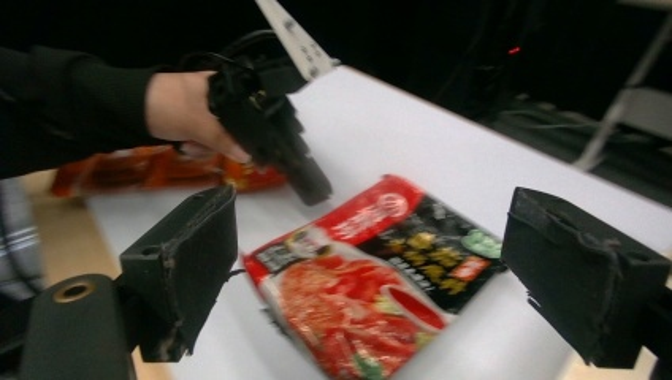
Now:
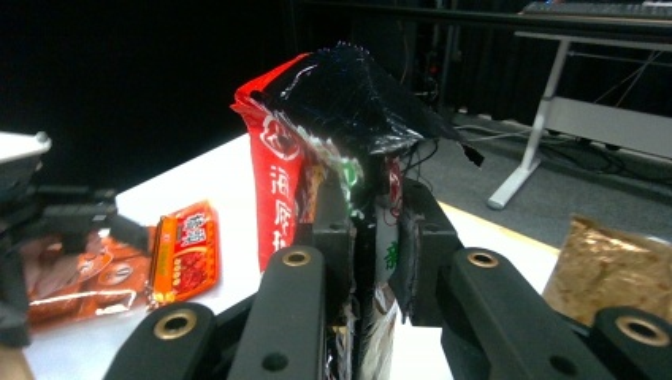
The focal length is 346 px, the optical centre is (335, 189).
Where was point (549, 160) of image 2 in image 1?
[614, 158]
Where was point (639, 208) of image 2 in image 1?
out of view
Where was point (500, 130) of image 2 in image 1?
[561, 121]
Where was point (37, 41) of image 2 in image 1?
out of view
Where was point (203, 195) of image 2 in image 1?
hidden
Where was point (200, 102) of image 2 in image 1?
hidden
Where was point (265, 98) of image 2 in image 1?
moved
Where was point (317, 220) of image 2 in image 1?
moved
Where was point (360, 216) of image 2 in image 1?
moved
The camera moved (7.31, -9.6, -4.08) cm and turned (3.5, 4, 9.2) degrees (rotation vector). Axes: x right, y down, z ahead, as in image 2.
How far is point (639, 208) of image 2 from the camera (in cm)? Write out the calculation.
Same point in image 1: out of view, so can't triangulate
Depth ~ 148.2 cm
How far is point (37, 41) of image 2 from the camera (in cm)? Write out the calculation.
Same point in image 1: out of view, so can't triangulate
Depth ~ 92.5 cm
